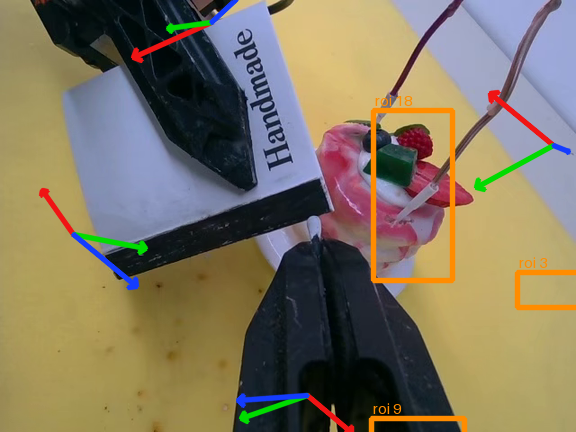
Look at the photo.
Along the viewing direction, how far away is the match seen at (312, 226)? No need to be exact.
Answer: 0.11 metres
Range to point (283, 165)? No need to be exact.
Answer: 0.11 metres
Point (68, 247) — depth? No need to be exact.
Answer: 0.17 metres
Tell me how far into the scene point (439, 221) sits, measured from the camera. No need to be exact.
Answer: 0.18 metres
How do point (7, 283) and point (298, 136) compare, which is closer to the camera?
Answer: point (298, 136)
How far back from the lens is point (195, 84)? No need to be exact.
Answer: 0.11 metres
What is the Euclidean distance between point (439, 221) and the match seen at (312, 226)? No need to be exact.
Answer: 0.10 metres
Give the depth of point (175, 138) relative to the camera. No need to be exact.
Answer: 0.12 metres
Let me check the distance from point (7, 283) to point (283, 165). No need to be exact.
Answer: 0.14 metres
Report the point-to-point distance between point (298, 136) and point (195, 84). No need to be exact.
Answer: 0.04 metres
